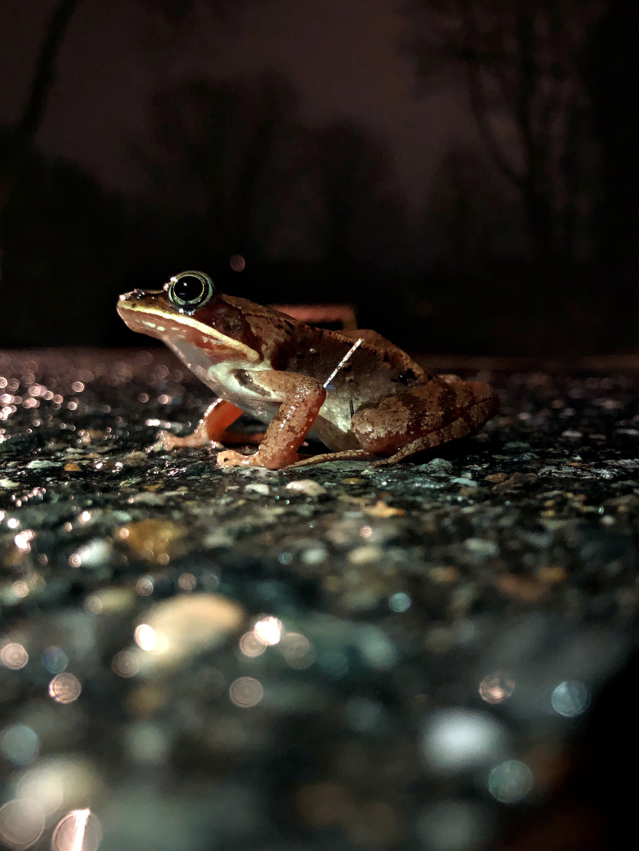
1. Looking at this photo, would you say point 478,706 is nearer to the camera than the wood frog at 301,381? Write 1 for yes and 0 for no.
1
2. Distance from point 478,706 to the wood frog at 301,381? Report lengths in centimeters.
4.8cm.
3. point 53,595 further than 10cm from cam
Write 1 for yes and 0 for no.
0
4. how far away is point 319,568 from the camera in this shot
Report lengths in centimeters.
4.8cm.
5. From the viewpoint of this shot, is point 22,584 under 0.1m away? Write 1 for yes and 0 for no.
1
